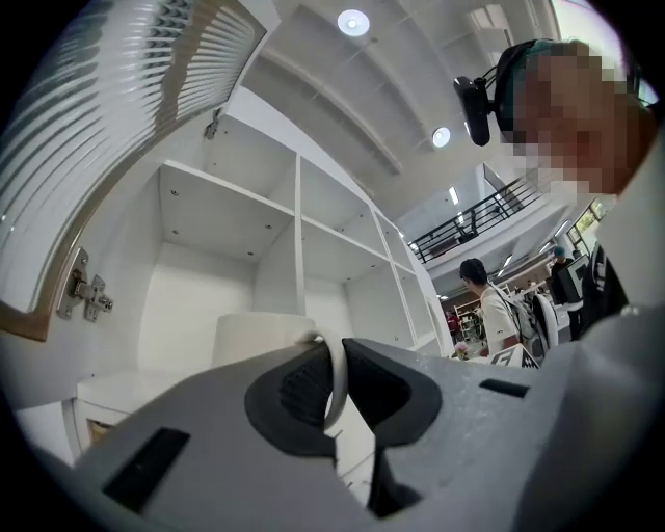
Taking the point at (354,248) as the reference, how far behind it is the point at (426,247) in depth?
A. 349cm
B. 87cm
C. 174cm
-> A.
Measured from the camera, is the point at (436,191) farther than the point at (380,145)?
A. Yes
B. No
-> A.
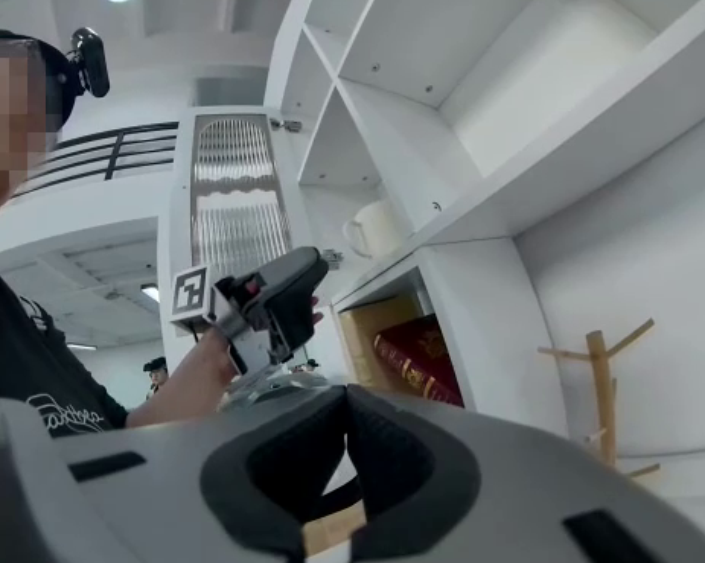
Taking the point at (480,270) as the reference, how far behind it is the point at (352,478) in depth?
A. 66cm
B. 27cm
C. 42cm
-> C.
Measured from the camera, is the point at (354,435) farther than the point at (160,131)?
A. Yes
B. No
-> B.
